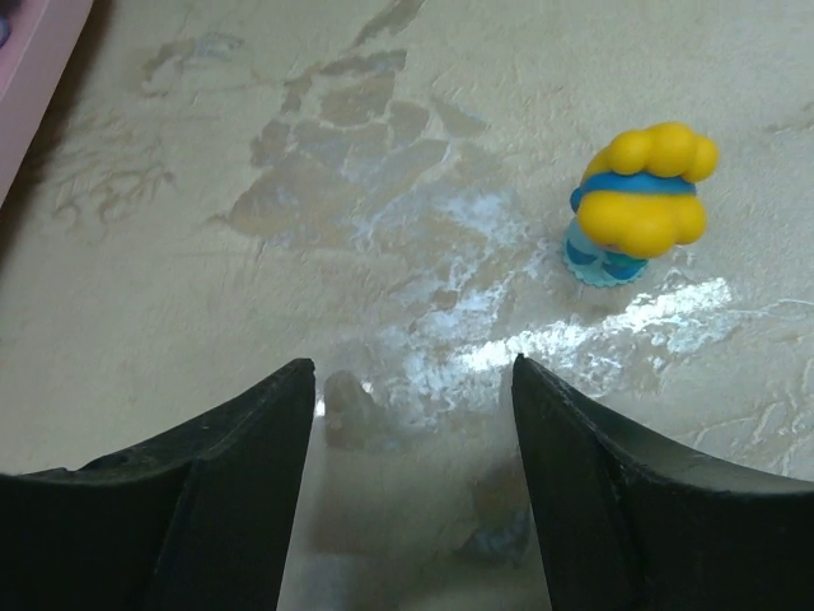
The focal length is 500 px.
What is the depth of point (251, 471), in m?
0.096
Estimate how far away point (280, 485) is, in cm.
11.6
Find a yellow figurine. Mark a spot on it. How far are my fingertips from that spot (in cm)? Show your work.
Where the fingertips would meet: pixel (412, 373), depth ≈ 14.9 cm
Yellow figurine: pixel (637, 206), depth ≈ 11.1 cm
Forward = object depth - fingertip depth = 11.1 - 14.9 = -3.8 cm
Right of the fingertips ≈ 5.1 cm
Down from the fingertips ≈ -4.2 cm
Total distance = sqrt(forward^2 + right^2 + down^2) = sqrt((-3.8)^2 + 5.1^2 + (-4.2)^2) = 7.6 cm
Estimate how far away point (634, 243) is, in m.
0.113
